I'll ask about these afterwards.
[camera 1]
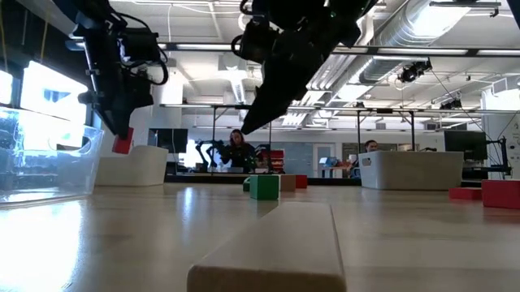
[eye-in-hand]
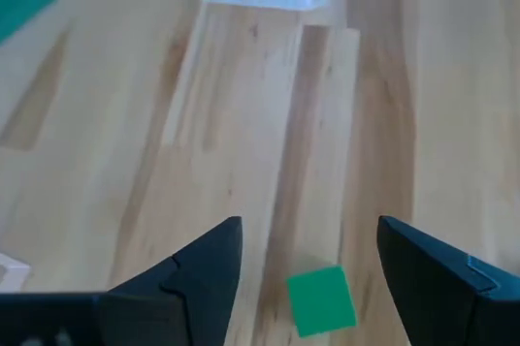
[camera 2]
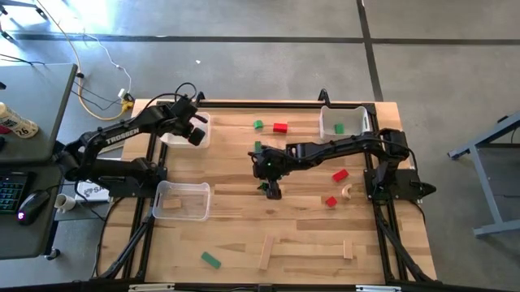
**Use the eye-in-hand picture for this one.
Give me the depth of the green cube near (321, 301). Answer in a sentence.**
The scene depth at the green cube near (321, 301) is 6.3 in.

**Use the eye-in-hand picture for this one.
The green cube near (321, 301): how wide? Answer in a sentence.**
The span of the green cube near (321, 301) from edge to edge is 1.2 in.

